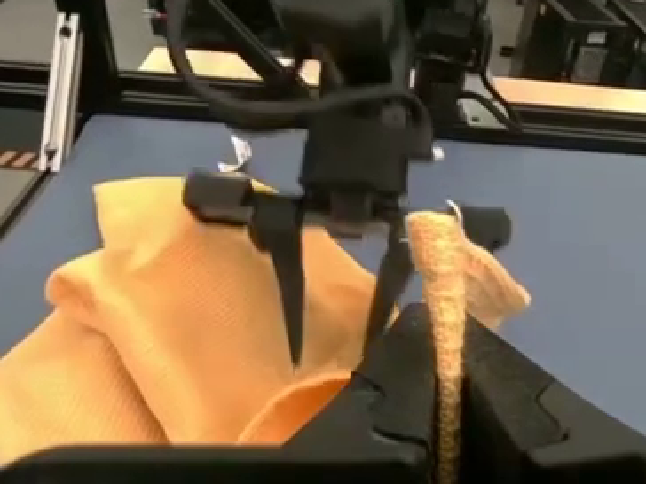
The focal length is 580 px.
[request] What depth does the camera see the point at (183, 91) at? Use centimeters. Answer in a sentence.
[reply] In this image, the depth of the point at (183, 91) is roughly 64.8 centimeters.
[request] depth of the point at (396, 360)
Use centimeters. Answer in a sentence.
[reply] From the viewpoint of this photo, the point at (396, 360) is 7.8 centimeters away.
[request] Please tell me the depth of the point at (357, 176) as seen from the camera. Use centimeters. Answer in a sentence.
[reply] The point at (357, 176) is at a depth of 28.8 centimeters.
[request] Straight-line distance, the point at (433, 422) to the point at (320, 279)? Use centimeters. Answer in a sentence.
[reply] The Euclidean distance from the point at (433, 422) to the point at (320, 279) measures 33.8 centimeters.
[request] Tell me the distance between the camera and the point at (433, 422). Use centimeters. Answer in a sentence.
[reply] The point at (433, 422) sits 6.9 centimeters from the camera.
